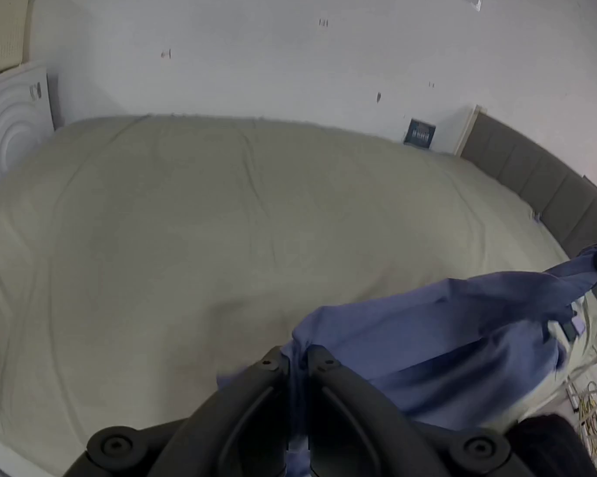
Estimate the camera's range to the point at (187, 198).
That's 428 mm.
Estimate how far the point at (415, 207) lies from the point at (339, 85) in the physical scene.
Close to 742 mm.
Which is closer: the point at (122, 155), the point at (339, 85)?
It's the point at (122, 155).
